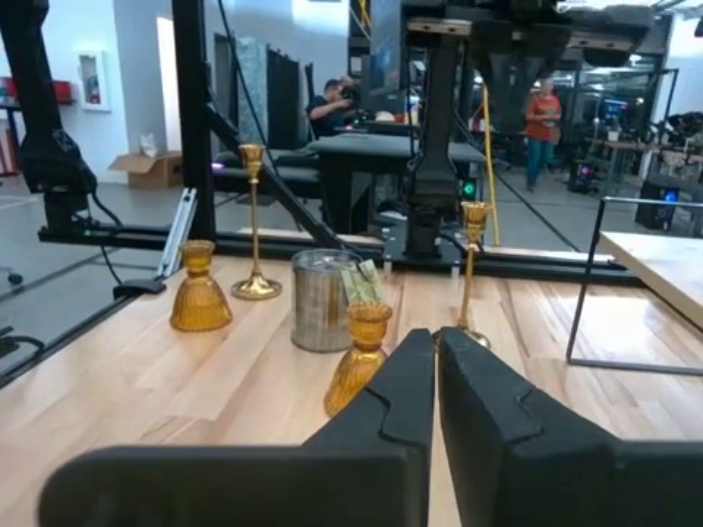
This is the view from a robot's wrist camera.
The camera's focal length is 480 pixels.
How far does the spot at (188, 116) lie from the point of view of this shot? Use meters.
0.737m
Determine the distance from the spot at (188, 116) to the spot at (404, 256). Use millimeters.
392mm
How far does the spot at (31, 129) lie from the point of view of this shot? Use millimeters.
744mm
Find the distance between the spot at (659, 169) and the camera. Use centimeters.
478.3cm
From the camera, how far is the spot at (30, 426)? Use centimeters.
38.5cm
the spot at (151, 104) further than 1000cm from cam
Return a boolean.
False
